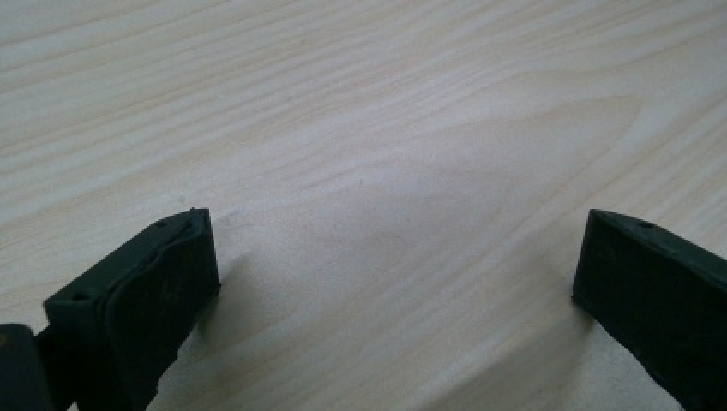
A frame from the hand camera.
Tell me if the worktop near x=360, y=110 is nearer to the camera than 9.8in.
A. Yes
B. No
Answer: A
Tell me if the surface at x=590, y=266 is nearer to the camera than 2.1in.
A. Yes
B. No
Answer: B
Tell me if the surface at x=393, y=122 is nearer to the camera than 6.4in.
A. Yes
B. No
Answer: A
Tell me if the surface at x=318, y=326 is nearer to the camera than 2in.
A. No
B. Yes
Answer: A
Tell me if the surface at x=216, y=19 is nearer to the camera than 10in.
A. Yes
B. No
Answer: A
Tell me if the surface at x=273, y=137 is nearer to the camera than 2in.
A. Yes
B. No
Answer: B
